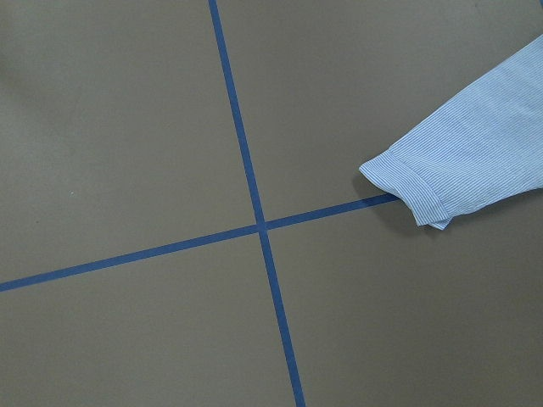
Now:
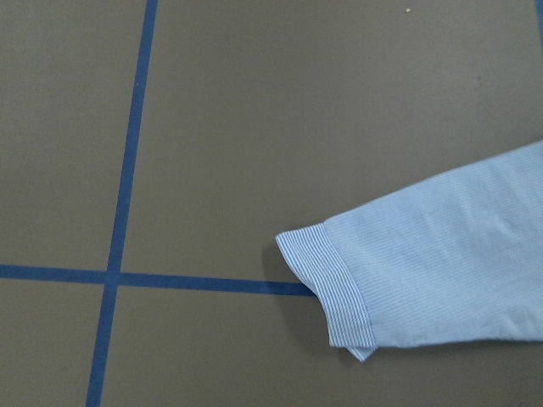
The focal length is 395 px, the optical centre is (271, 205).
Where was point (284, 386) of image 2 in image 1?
[395, 262]
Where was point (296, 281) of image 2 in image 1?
[381, 193]
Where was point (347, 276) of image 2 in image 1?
[416, 178]
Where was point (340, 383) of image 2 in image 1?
[433, 250]
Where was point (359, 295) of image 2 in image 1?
[428, 187]
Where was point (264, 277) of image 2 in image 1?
[359, 197]
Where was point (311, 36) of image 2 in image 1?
[337, 20]
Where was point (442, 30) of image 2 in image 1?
out of view
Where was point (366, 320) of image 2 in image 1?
[438, 201]
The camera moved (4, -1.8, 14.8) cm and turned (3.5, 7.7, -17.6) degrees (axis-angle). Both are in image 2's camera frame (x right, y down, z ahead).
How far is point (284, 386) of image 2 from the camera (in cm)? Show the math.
Match in image 1: (395, 262)
Lens distortion: small
With the camera's turn undone = (395, 262) rotated by (-3.5, -7.7, 17.6) degrees = (315, 311)
Parallax in y = 311 - 386 = -75 px
Pixels from centre = 311 - 205 = 106 px
Depth = (focal length × move down - pixels from centre × move ahead) / parallax = (395 × (-1.8) - 106 × 14.8) / (-75) = (-711 - 1568.8) / (-75) = -2279.8 / (-75) = 30.4 cm
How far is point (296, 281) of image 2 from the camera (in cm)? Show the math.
Match in image 1: (381, 193)
Lens distortion: small
With the camera's turn undone = (381, 193) rotated by (-3.5, -7.7, 17.6) degrees = (321, 242)
Parallax in y = 242 - 281 = -39 px
Pixels from centre = 242 - 205 = 37 px
Depth = (focal length × move down - pixels from centre × move ahead) / parallax = (395 × (-1.8) - 37 × 14.8) / (-39) = (-711 - 547.6) / (-39) = -1258.6 / (-39) = 32.3 cm
